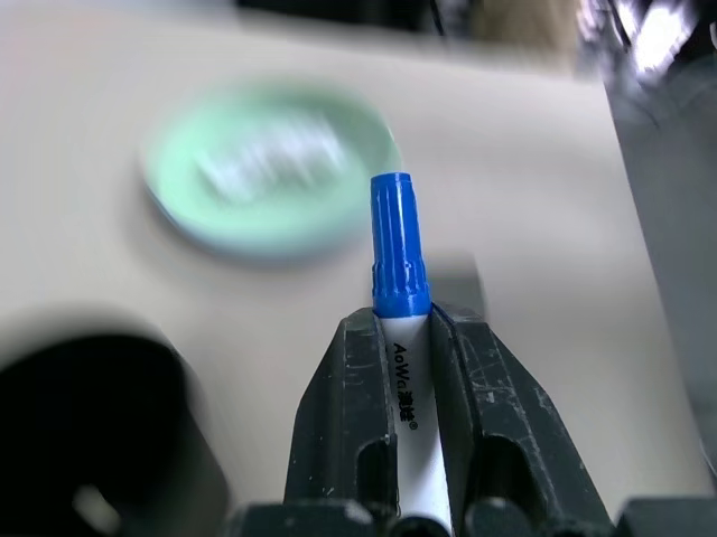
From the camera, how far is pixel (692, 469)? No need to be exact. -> 25 cm or so.
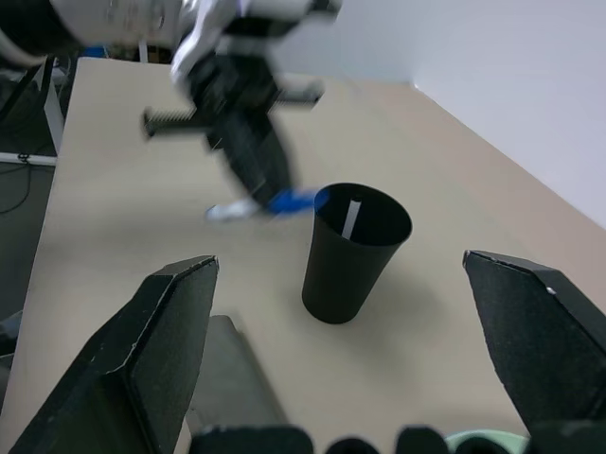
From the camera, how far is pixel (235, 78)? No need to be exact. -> 21 cm or so.
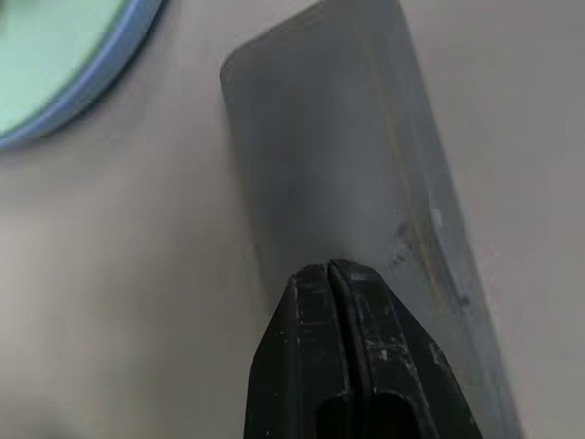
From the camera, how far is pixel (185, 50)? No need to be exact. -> 16 cm or so.
